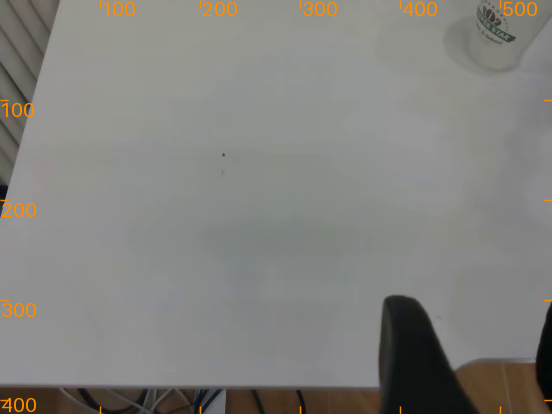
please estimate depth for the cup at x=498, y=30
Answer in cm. 54.8 centimetres
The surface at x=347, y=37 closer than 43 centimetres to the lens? Nope
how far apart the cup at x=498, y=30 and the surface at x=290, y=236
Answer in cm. 30.1 centimetres
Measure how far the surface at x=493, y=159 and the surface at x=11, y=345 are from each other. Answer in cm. 51.0 centimetres
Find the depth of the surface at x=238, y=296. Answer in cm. 50.7 centimetres
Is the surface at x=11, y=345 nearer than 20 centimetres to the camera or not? Nope
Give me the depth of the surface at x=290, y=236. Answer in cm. 53.1 centimetres
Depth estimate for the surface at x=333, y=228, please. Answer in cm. 53.3 centimetres
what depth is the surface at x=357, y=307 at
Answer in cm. 50.0 centimetres
